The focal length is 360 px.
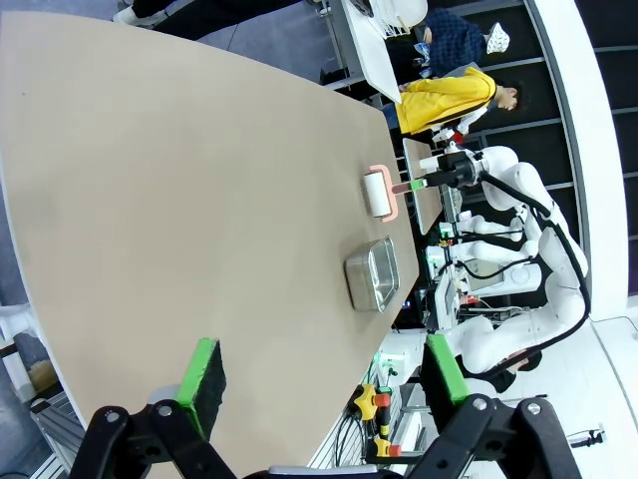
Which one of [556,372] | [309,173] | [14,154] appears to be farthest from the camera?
[556,372]

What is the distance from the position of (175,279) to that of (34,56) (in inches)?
9.73

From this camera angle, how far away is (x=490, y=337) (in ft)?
3.288

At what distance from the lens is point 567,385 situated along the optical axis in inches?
96.72

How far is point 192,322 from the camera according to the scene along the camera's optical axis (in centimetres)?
33.8

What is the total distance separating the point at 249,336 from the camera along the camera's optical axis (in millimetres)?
412

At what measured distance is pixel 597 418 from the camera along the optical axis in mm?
1899

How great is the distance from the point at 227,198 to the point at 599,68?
459.7cm

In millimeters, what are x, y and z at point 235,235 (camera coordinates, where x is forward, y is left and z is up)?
(417, 97, 12)

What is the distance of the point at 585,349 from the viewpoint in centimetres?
283.4

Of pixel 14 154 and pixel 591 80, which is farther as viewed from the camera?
pixel 591 80

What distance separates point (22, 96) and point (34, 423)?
0.994 meters

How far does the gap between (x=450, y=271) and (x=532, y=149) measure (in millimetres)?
2451

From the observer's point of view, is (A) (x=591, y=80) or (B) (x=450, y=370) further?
(A) (x=591, y=80)

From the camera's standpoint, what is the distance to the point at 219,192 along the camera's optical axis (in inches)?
15.88

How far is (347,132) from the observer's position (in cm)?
81.7

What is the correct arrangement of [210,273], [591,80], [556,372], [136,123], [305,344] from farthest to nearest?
1. [591,80]
2. [556,372]
3. [305,344]
4. [210,273]
5. [136,123]

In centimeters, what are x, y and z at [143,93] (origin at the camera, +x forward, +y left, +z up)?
(31.3, 17.6, 15.2)

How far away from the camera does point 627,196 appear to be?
299.6 cm

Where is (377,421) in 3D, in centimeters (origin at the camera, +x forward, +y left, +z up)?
(105.1, -18.8, -56.1)

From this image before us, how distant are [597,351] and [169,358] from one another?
3.870m

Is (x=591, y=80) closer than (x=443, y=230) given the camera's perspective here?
No

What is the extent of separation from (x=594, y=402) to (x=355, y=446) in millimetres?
2474
